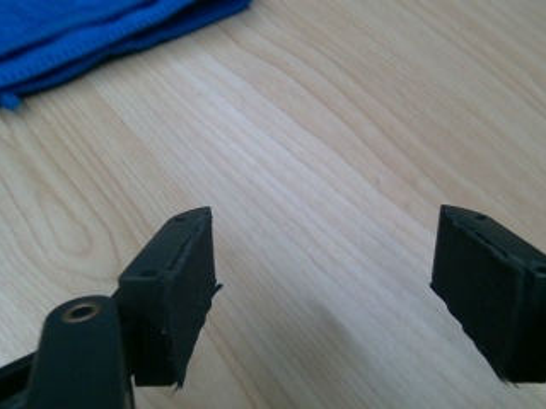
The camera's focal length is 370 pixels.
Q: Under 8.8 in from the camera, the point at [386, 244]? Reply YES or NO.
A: YES
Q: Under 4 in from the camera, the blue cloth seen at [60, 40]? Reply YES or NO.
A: NO
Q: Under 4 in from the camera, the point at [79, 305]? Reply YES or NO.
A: YES
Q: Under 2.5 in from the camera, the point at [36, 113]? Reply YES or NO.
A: NO
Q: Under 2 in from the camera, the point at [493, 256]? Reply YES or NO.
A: NO
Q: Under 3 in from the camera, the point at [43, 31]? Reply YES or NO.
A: NO
